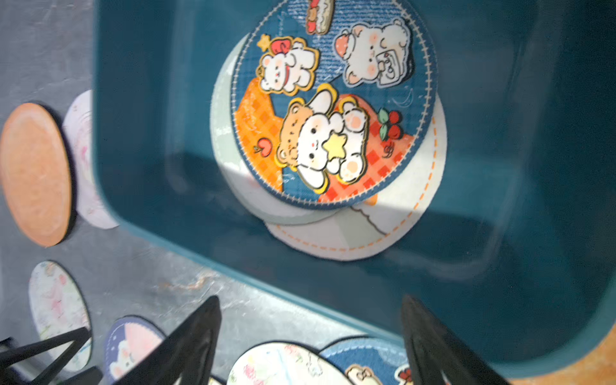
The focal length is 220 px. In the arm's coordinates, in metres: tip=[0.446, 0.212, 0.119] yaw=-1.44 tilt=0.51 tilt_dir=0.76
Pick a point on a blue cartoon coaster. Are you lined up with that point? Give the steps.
Blue cartoon coaster: at (373, 361)
Spot straight below the gripper: (342, 247)
Offset right in the image ≈ 0.026 m
Offset up in the image ≈ -0.101 m
Image right, in the arm's axes = (cos(yaw), sin(yaw)) = (cos(-1.44), sin(-1.44)) = (0.130, -0.991)
Image up, in the arm's axes = (-sin(yaw), cos(yaw)) = (0.991, 0.130)
Move = offset right × image right + offset up × image up = 0.026 × (0.130, -0.991) + (-0.101) × (0.991, 0.130) = (-0.097, -0.039) m
Goal = tip + move = (0.446, 0.212) + (-0.097, -0.039) = (0.349, 0.173) m
Length of the move = √((-0.097)² + (-0.039)²) = 0.105 m
Lined up (within 0.02 m)? 0.105 ≥ 0.02, so no
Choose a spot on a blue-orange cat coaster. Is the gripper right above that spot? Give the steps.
Blue-orange cat coaster: at (334, 83)
Spot straight below the gripper: (342, 247)
Offset right in the image ≈ -0.009 m
Offset up in the image ≈ 0.127 m
Image right, in the arm's axes = (cos(yaw), sin(yaw)) = (cos(-1.44), sin(-1.44)) = (0.130, -0.991)
Image up, in the arm's axes = (-sin(yaw), cos(yaw)) = (0.991, 0.130)
Move = offset right × image right + offset up × image up = -0.009 × (0.130, -0.991) + 0.127 × (0.991, 0.130) = (0.125, 0.025) m
Goal = tip + move = (0.446, 0.212) + (0.125, 0.025) = (0.571, 0.237) m
Length of the move = √(0.125² + 0.025²) = 0.127 m
Lined up (within 0.02 m)? 0.127 ≥ 0.02, so no
